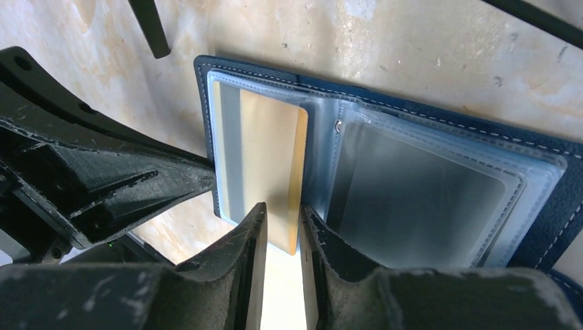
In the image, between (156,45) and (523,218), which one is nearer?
(523,218)

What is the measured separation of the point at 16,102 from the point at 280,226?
0.439 ft

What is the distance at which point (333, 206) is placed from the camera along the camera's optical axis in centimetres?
13.1

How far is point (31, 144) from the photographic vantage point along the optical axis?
0.135 meters

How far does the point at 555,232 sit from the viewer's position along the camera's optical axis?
86mm

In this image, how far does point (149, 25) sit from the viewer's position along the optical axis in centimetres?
14.0

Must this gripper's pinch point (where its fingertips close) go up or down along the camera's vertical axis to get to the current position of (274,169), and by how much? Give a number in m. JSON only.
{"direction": "up", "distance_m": 0.019}

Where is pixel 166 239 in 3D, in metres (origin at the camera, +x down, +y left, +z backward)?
(0.074, 0.128, -0.301)

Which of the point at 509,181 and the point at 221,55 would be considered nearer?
the point at 509,181

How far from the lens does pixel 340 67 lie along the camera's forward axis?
114 mm

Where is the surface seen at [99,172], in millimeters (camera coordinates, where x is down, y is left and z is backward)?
(3, 102, -156)

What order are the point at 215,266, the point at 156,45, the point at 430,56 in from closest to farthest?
1. the point at 215,266
2. the point at 430,56
3. the point at 156,45

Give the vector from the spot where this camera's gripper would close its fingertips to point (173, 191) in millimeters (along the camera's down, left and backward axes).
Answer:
(-6, 65, -24)

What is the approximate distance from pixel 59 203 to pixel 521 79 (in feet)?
0.654

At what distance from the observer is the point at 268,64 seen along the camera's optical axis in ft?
0.440

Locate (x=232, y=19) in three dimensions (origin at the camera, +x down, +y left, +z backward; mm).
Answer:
(-68, 27, -136)

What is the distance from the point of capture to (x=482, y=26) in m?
0.083

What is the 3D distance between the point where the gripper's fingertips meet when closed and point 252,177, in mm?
22

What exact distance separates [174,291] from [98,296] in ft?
0.037

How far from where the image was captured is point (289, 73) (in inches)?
4.99

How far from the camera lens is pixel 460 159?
9.3 cm

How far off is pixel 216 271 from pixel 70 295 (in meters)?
0.039

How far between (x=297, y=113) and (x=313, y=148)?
0.053 ft

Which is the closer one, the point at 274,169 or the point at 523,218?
the point at 523,218

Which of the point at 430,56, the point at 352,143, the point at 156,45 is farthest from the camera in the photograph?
the point at 156,45

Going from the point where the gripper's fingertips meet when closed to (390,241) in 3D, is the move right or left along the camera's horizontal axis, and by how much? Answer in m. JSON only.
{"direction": "right", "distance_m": 0.043}
